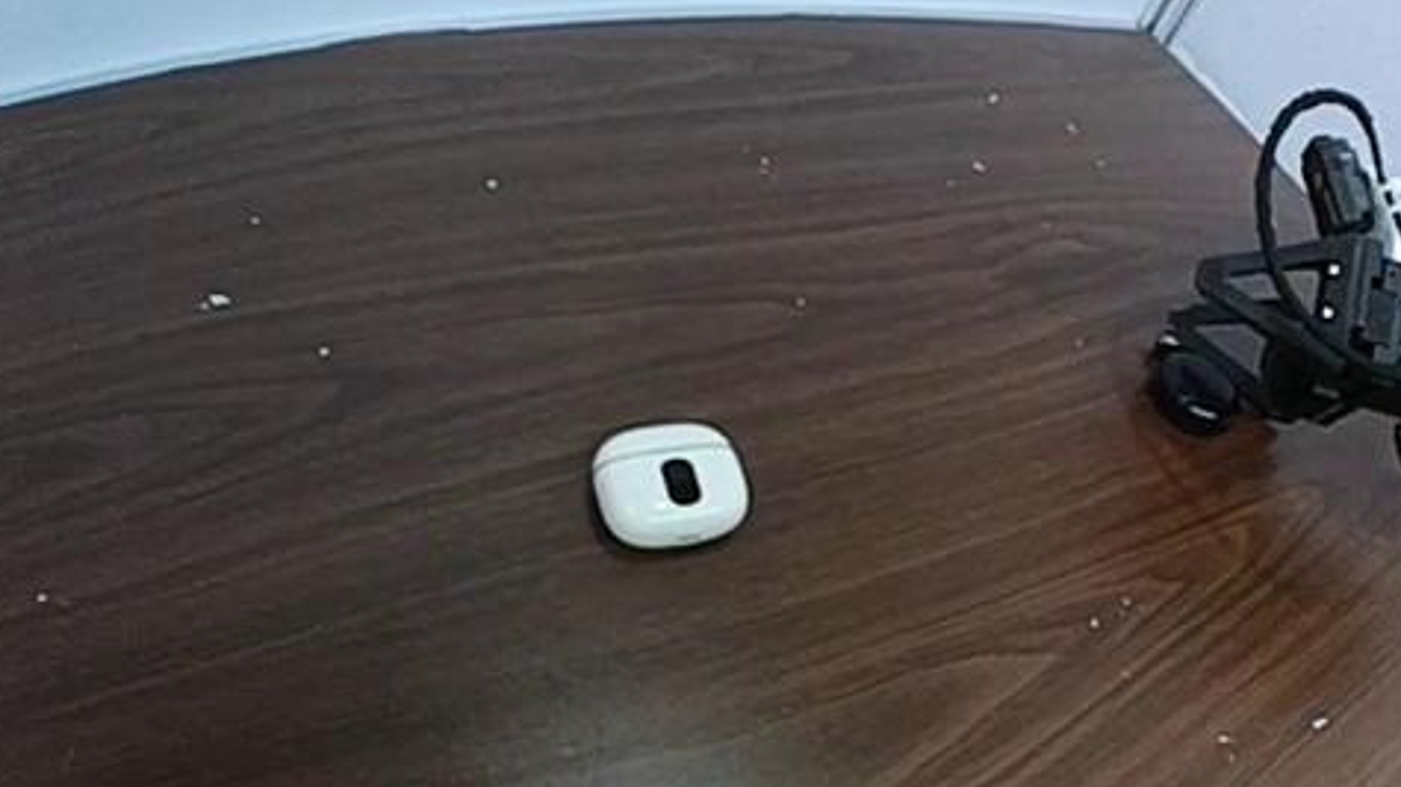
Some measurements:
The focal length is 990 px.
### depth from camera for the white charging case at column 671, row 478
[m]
0.342

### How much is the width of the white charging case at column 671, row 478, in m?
0.053

